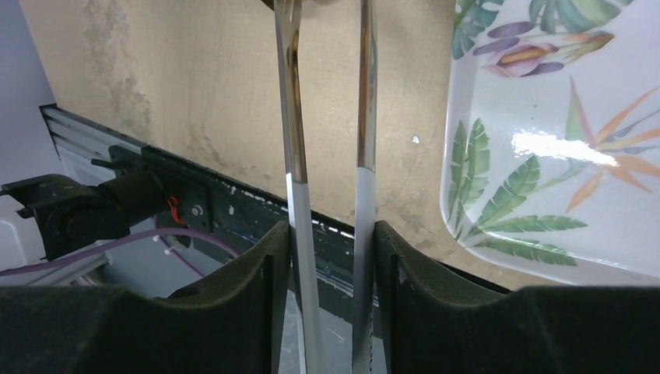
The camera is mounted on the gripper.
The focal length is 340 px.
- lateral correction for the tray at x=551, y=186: right
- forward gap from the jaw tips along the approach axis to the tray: 50mm
